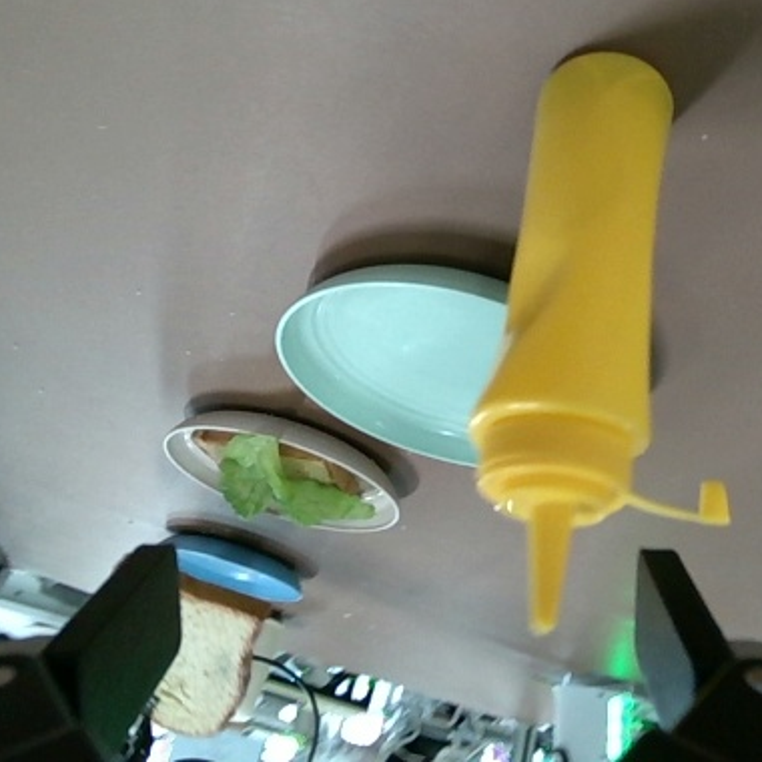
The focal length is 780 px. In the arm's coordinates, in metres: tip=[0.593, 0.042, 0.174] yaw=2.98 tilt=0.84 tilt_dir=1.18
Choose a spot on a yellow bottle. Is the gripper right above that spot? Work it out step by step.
Yellow bottle: pixel (558, 426)
Spot straight below the gripper: (547, 80)
Offset right in the image ~ 0.024 m
Offset up in the image ~ 0.002 m
Image right, in the arm's axes = (cos(yaw), sin(yaw)) = (cos(2.98), sin(2.98)) = (-0.987, 0.161)
Image up, in the arm's axes = (-sin(yaw), cos(yaw)) = (-0.161, -0.987)
Move = offset right * image right + offset up * image up = 0.024 * (-0.987, 0.161) + 0.002 * (-0.161, -0.987) = (-0.024, 0.002) m
Goal = tip + move = (0.593, 0.042) + (-0.024, 0.002) = (0.569, 0.044) m
Length of the move = sqrt((-0.024)**2 + 0.002**2) = 0.024 m
Lined up (within 0.02 m)? 0.024 >= 0.02, so no
